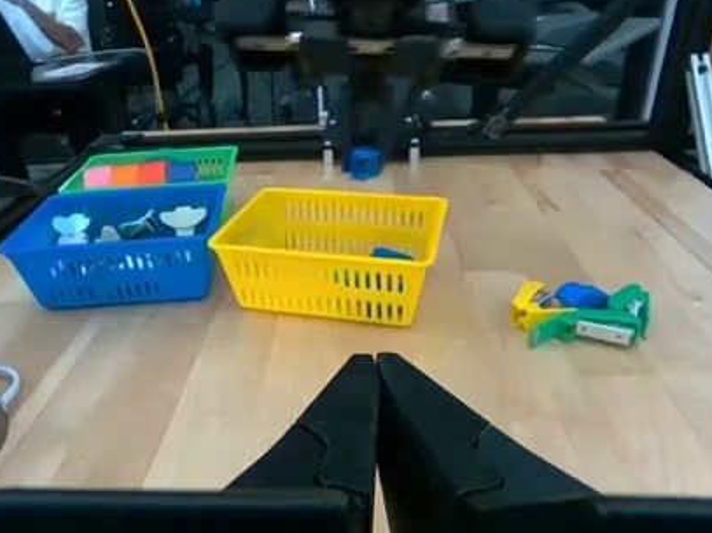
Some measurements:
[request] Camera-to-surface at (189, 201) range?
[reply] 47.7 cm
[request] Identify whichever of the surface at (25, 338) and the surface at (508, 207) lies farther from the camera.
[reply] The surface at (508, 207)
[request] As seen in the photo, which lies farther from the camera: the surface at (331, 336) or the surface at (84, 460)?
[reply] The surface at (331, 336)
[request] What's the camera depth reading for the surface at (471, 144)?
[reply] 72.1 cm
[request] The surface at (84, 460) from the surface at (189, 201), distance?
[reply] 25.2 cm
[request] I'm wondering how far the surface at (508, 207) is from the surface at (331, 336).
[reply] 27.5 cm
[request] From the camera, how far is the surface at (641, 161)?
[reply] 67.9 cm
